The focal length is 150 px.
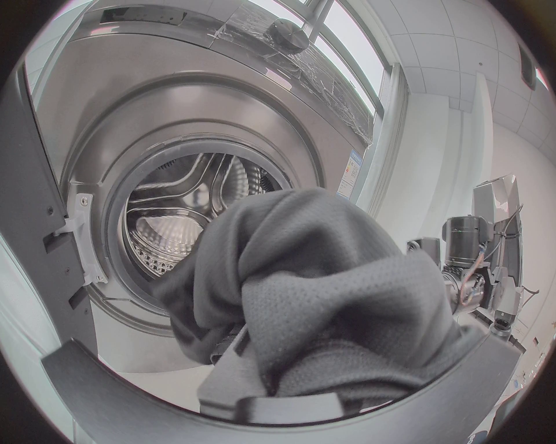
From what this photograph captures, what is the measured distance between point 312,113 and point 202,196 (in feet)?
1.247

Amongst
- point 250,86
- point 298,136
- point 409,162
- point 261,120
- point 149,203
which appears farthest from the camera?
point 409,162

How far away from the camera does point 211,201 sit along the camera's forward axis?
45.5 centimetres

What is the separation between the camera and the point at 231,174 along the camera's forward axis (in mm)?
471

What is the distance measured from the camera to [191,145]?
14.1 cm

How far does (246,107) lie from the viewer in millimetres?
158

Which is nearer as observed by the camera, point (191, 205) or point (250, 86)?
point (250, 86)

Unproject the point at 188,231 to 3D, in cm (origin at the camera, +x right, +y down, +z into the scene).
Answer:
(-29.6, 3.4, 45.6)

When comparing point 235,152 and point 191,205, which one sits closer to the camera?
point 235,152

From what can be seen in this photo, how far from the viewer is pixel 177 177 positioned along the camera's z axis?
37.0 cm

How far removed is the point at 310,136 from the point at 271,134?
68 mm

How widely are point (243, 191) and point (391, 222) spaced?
2.286 meters

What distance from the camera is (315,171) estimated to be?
261mm

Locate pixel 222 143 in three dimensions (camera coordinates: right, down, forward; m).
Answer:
(-0.065, -0.092, 0.159)

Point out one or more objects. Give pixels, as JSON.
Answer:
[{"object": "black garment", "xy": [325, 289]}]

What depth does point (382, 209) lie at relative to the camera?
6.574 ft

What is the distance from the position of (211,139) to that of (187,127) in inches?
1.24

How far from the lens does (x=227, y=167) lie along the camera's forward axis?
450 mm
